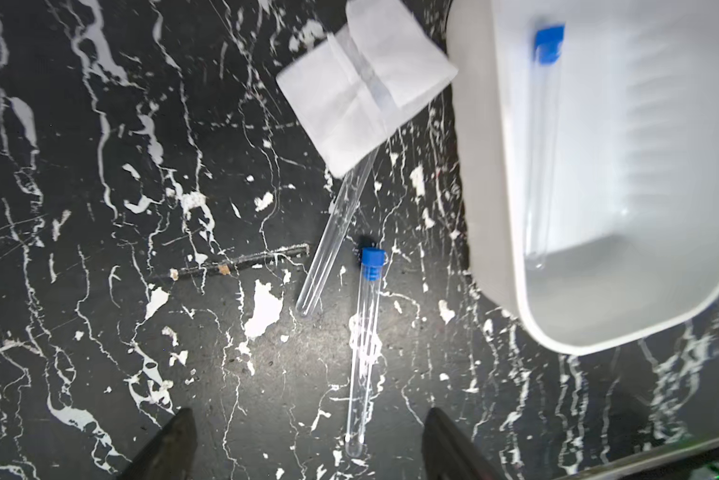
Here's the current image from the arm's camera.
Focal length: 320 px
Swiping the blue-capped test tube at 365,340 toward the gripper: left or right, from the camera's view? left
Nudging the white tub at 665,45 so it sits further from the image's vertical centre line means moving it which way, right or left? right
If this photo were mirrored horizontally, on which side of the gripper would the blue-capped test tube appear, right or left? left
